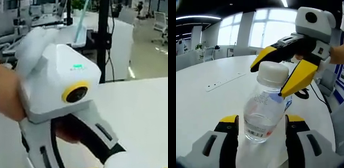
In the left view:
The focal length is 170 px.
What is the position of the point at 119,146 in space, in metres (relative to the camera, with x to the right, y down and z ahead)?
(0.040, 0.075, 0.186)

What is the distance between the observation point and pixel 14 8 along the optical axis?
390.6cm

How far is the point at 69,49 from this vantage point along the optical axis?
15.5cm

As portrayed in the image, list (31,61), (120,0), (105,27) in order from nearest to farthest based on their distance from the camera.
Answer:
1. (31,61)
2. (105,27)
3. (120,0)

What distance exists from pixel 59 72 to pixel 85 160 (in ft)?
0.747

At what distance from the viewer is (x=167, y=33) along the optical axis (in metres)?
4.036

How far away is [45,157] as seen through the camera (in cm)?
14.6

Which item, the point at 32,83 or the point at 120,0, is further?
the point at 120,0

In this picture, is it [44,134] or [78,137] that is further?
[78,137]

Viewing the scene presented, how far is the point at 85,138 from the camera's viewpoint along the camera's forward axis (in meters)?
0.197

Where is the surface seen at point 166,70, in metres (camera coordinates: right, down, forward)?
(1.360, -0.235, 2.536)

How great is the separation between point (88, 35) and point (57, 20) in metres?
0.775

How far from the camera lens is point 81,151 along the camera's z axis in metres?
0.321

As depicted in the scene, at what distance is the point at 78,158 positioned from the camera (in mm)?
305

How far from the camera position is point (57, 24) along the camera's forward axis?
3.957 ft

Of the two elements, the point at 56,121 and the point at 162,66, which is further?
the point at 162,66

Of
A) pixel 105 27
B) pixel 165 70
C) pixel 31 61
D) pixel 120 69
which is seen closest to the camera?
pixel 31 61

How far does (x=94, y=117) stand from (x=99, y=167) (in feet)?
0.477

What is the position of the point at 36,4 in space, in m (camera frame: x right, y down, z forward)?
(-1.390, -2.095, 4.014)

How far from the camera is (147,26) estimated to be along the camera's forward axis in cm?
461.3

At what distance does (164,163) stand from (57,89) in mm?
266

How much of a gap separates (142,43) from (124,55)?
7.972 ft

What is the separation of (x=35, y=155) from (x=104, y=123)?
0.092 m
